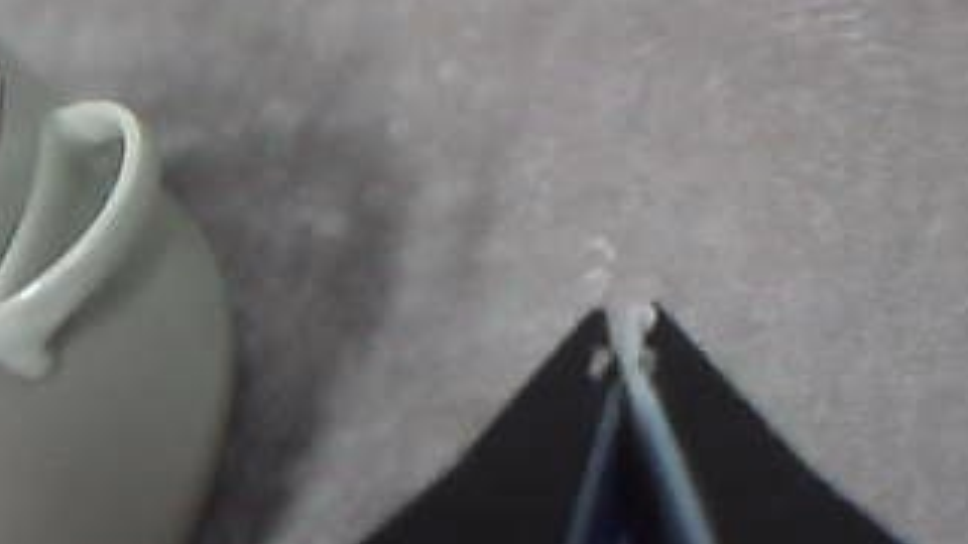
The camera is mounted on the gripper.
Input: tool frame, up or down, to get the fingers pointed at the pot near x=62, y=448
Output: down
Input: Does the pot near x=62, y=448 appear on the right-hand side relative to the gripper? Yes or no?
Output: no
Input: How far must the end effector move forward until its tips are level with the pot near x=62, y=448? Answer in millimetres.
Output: 167
